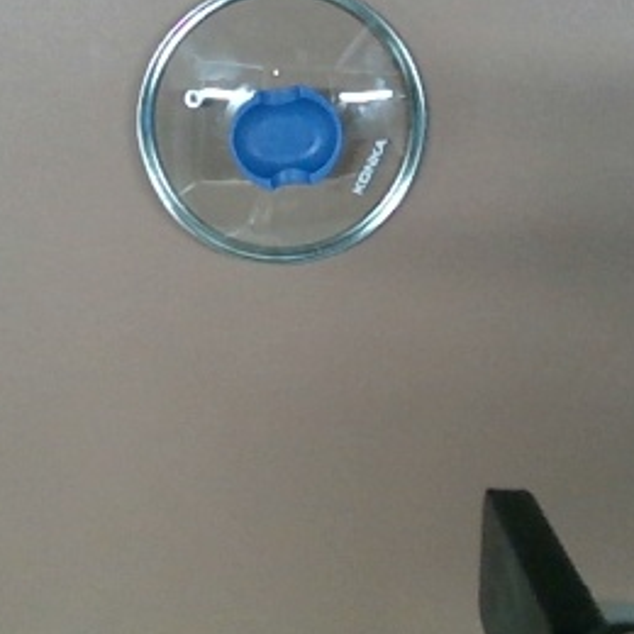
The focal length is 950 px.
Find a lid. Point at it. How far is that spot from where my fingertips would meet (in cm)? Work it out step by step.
Where the fingertips would meet: at (204, 543), depth ≈ 16.4 cm
Lid: at (281, 113), depth ≈ 52.3 cm
Ahead = object depth - fingertip depth = 52.3 - 16.4 = 35.9 cm
Right of the fingertips ≈ 2.0 cm
Down from the fingertips ≈ -10.2 cm
Total distance = √(ahead² + right² + down²) = √(35.9² + 2.0² + (-10.2)²) = 37.4 cm
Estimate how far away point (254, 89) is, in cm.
57.2
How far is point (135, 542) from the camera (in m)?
0.634
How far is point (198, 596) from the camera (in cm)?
64.3
